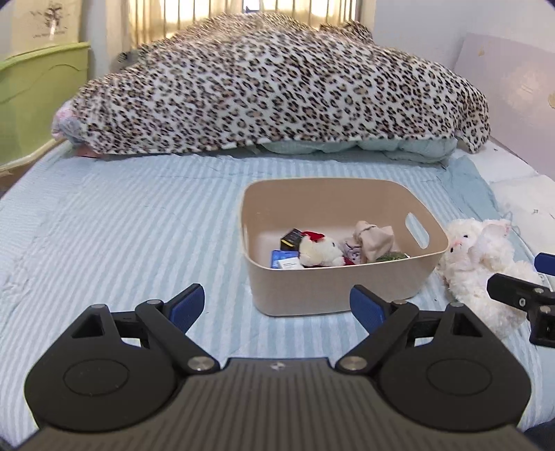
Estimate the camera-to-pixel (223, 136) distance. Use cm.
67.4
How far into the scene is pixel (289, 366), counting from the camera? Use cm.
6.0
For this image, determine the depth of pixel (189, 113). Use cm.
63.6
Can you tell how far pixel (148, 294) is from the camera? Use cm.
35.1
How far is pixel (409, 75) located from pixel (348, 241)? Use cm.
55.5
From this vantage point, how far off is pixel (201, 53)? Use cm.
63.2
